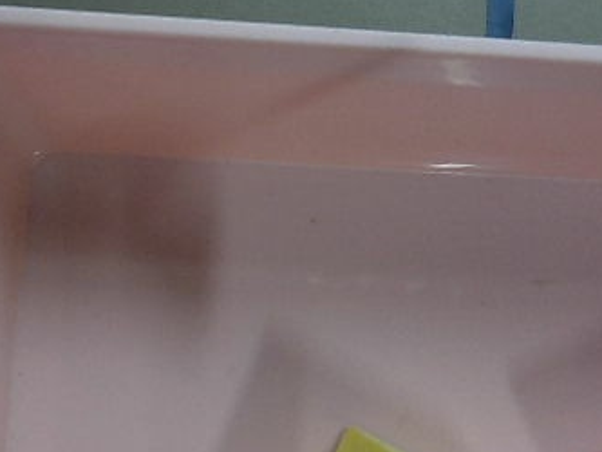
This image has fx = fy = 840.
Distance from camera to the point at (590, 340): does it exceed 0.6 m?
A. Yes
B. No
B.

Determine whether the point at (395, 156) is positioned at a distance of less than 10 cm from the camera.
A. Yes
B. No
B.

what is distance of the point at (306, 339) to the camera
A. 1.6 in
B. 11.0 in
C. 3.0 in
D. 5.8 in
B.

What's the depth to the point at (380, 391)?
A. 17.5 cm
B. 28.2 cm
B.

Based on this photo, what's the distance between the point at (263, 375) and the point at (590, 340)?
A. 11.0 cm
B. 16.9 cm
A.

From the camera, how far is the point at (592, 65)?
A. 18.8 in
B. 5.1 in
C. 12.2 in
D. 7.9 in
D.

